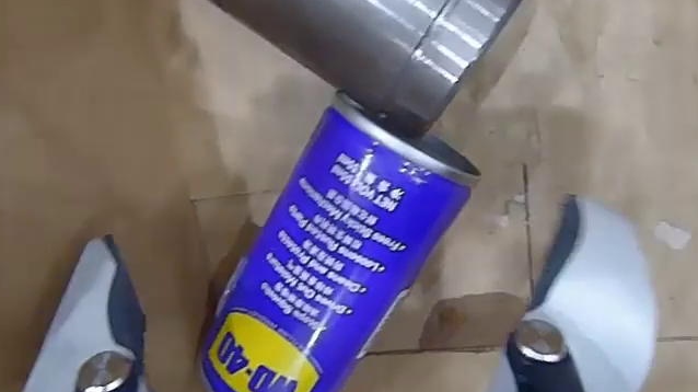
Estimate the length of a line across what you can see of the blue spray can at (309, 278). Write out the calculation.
True size ≈ 3.8 cm
Opposite edges: (253, 246), (383, 320)
Apparent size = sqrt((383 - 253)^2 + (320 - 246)^2) = 150 px
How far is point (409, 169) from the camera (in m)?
0.116
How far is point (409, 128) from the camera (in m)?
0.121
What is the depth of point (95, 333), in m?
0.099
